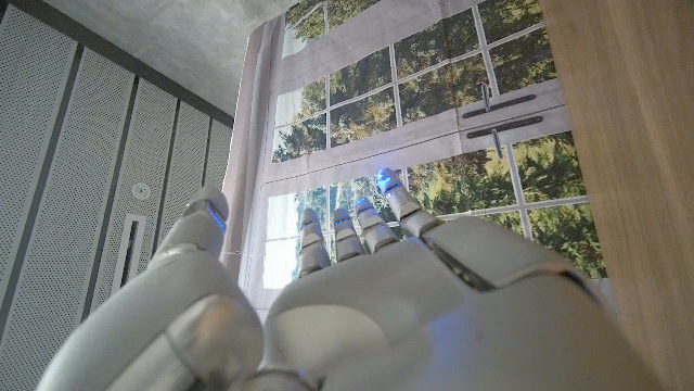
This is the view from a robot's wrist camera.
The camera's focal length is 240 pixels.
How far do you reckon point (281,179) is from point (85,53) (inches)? 43.8 inches
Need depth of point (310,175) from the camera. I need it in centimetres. 65.5 centimetres
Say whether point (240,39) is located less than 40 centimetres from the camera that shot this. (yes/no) no
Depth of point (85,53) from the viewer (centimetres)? 104.0 centimetres
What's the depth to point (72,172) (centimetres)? 95.4 centimetres
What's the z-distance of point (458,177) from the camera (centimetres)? 48.8 centimetres
